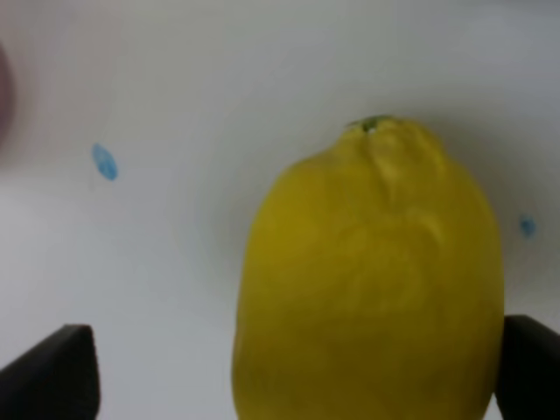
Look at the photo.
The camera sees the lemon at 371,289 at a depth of 0.105 meters.
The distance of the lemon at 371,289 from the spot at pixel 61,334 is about 0.064 meters.
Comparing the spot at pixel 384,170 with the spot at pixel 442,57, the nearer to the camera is the spot at pixel 384,170.
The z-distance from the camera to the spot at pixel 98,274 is 0.177 meters.
